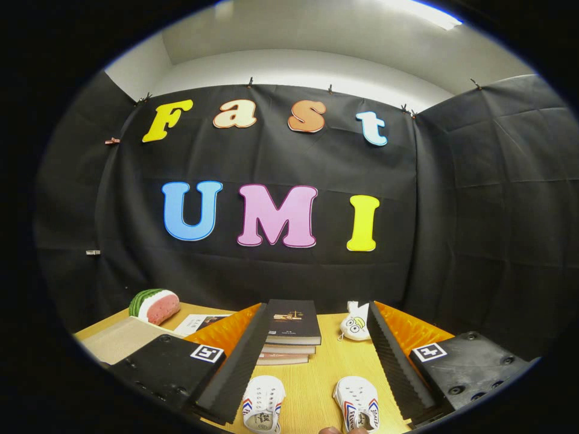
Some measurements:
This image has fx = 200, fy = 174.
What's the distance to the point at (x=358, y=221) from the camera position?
about 97.0 cm
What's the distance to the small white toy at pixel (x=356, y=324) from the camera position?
about 53.0 cm
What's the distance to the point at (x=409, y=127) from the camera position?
about 102.8 cm
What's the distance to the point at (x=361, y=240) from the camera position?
about 96.6 cm
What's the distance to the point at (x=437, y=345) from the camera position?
about 5.3 cm
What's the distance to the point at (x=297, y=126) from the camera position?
about 98.2 cm
